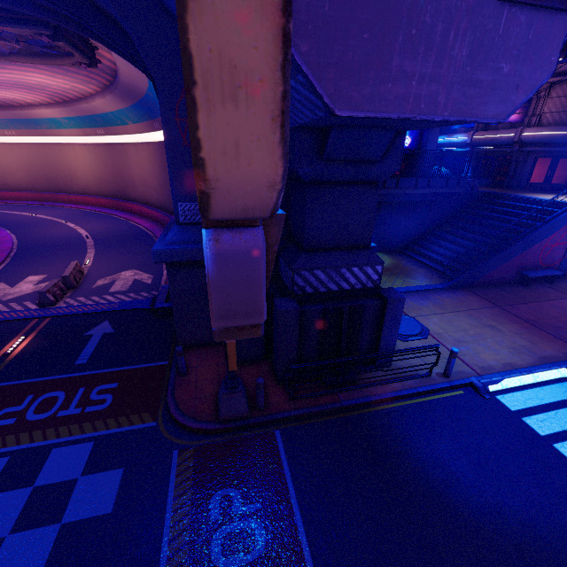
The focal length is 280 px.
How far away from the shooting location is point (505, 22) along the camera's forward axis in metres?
4.27

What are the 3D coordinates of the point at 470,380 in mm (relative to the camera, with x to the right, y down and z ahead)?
(6114, 3165, 9250)

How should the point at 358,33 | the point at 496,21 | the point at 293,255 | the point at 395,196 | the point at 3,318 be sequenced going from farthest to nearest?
the point at 395,196 → the point at 3,318 → the point at 293,255 → the point at 496,21 → the point at 358,33

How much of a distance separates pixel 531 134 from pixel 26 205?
186ft

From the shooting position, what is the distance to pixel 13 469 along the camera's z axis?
6.62m

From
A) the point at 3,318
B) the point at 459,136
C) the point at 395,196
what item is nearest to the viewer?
the point at 3,318

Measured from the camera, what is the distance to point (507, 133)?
24234 mm

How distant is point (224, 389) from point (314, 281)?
3942 millimetres

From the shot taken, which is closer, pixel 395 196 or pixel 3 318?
pixel 3 318

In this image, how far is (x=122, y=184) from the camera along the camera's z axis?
1351 inches

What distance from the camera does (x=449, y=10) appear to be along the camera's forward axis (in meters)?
4.03

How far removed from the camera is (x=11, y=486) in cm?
627

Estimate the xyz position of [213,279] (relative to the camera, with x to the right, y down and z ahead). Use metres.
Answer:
(-0.34, -0.02, 1.38)

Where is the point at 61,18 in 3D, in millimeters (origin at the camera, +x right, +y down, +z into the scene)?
(-7767, -9286, 9922)

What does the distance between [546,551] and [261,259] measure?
8318 millimetres

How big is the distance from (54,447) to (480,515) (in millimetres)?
9960

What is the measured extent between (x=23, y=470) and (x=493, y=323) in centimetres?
1660

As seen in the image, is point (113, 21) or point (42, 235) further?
point (42, 235)

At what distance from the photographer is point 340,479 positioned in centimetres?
653

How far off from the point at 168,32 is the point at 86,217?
31717 mm

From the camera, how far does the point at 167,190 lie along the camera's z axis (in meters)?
26.8

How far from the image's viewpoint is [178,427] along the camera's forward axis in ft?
25.3

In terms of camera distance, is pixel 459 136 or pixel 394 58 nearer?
pixel 394 58
